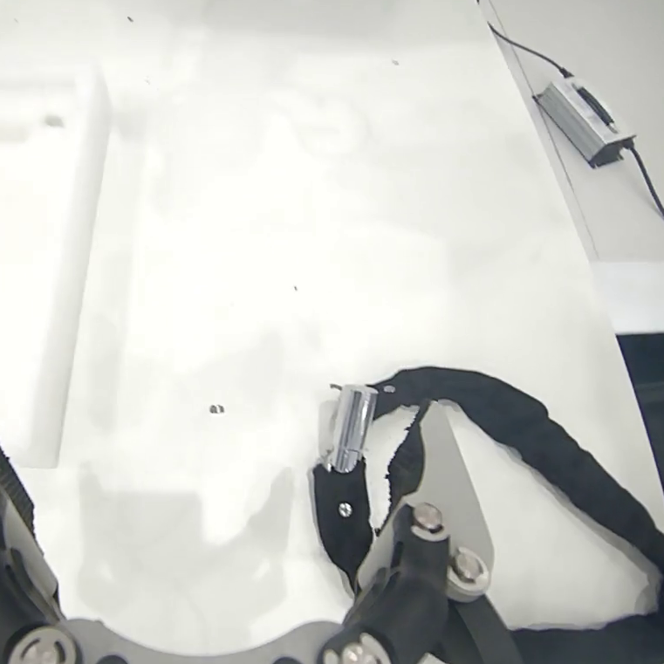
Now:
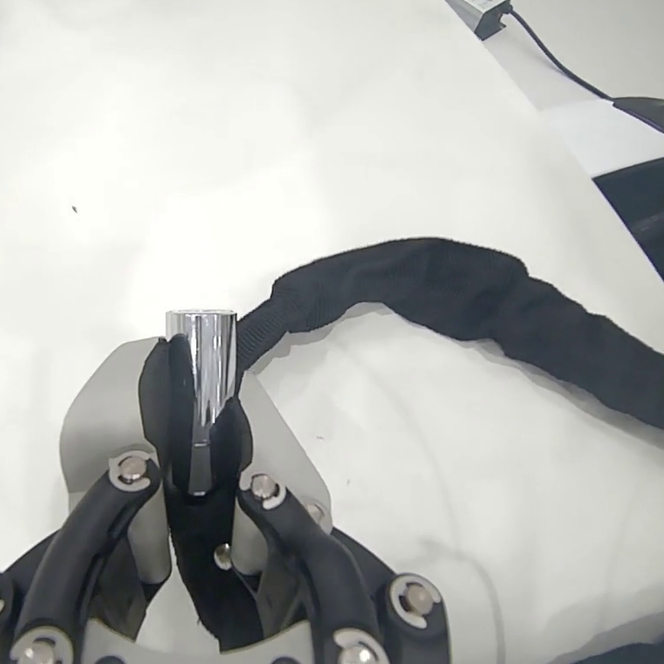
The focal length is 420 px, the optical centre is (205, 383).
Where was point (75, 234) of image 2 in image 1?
[291, 306]
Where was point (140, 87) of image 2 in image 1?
[348, 218]
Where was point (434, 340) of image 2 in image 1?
[482, 437]
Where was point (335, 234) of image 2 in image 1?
[447, 355]
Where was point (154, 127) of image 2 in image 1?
[352, 249]
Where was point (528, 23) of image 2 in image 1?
[644, 165]
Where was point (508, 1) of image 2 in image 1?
[631, 138]
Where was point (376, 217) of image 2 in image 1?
[475, 352]
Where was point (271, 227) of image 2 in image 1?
[410, 339]
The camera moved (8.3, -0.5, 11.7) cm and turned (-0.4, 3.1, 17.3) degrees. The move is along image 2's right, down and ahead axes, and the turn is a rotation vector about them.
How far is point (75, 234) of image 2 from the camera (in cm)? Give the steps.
Same point in image 1: (291, 306)
Lens distortion: small
Without the rotation = (291, 306) rotated by (0.4, -3.1, -17.3) degrees = (241, 285)
Disparity in x = 241 - 75 = 166 px
Pixels from centre = 241 - 205 = 36 px
Depth = (focal length * move right - pixels from centre * move ahead) / disparity = (420 * 8.3 - 36 * 11.7) / 166 = (3486 - 421.2) / 166 = 3064.8 / 166 = 18.5 cm
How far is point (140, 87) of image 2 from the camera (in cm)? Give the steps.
Same point in image 1: (348, 218)
Lens distortion: too large to triangulate
Depth: about 20.8 cm
